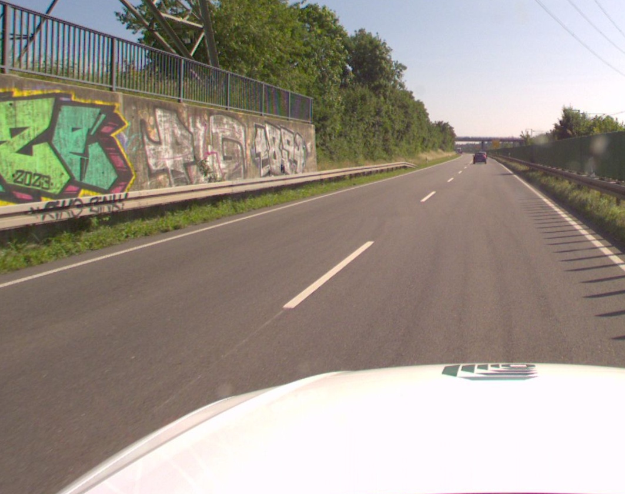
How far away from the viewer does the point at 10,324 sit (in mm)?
6344

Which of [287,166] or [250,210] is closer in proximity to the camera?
[250,210]

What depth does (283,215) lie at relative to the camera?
1473 centimetres

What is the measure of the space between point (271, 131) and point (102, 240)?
981 centimetres

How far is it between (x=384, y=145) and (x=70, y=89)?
4842cm

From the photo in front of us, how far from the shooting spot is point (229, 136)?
17.0m

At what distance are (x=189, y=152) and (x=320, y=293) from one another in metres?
9.36

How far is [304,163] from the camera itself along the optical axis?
2316 cm

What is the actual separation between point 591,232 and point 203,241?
689cm

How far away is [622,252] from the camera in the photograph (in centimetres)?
742

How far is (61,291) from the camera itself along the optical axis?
7.64m

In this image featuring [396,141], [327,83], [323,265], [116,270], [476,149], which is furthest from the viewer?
[476,149]

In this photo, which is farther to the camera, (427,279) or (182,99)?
(182,99)

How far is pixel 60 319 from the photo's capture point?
642 cm

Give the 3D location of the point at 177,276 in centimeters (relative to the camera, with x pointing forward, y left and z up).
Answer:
(814, 157, -31)

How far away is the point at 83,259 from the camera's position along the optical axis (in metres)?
9.91

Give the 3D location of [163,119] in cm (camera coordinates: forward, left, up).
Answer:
(1399, 315, 286)

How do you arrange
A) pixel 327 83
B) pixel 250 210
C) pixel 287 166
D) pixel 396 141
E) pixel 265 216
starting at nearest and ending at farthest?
pixel 265 216 < pixel 250 210 < pixel 287 166 < pixel 327 83 < pixel 396 141

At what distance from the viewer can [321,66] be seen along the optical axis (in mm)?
40087

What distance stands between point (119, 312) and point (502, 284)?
12.8 ft

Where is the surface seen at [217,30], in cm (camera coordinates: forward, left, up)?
(2199, 337, 789)

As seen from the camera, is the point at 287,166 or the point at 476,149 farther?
the point at 476,149

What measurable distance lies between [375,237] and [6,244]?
5.41 metres
